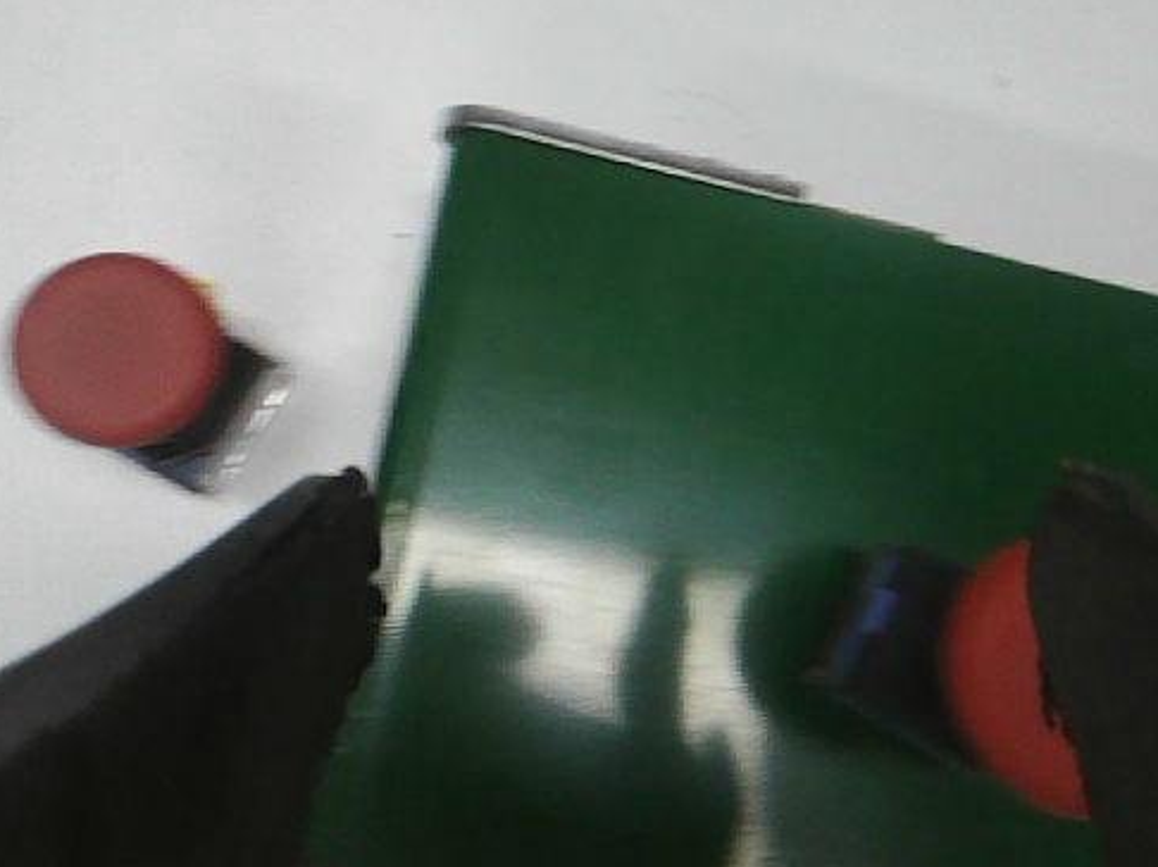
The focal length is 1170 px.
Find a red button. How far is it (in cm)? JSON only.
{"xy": [120, 346], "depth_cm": 22.3}
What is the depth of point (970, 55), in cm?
36.2
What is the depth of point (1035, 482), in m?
0.26
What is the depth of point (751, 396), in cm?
24.9
